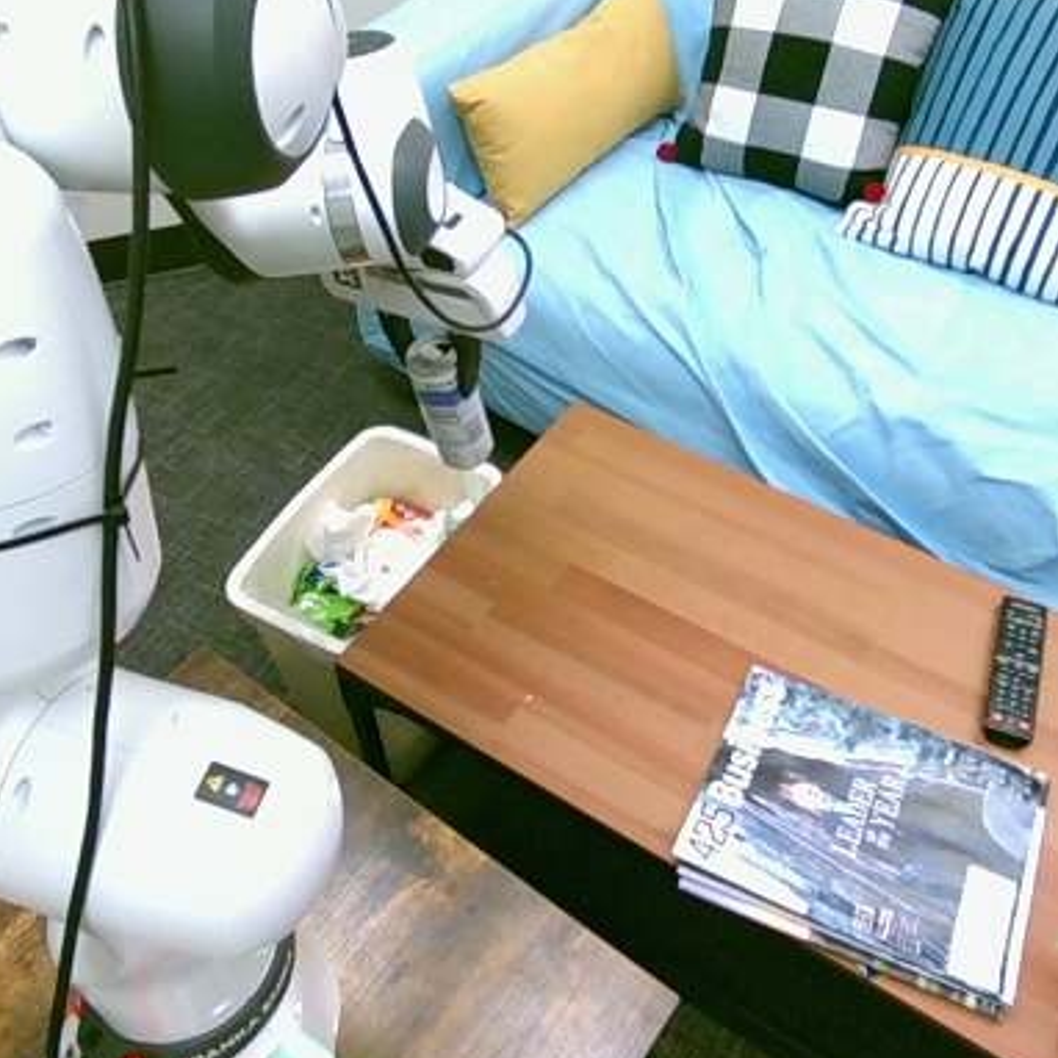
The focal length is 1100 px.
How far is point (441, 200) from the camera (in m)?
0.800
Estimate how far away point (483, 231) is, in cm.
88.5
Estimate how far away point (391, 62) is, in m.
0.789
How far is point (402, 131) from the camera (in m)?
0.774
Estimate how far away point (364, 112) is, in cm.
76.9
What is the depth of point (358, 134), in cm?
76.3
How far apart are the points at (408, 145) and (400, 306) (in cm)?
22.6
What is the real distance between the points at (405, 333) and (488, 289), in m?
0.153
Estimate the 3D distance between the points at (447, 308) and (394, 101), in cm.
20.2
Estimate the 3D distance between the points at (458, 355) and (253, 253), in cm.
26.1
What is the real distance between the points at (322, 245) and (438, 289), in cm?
17.5
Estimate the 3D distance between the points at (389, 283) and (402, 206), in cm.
20.7
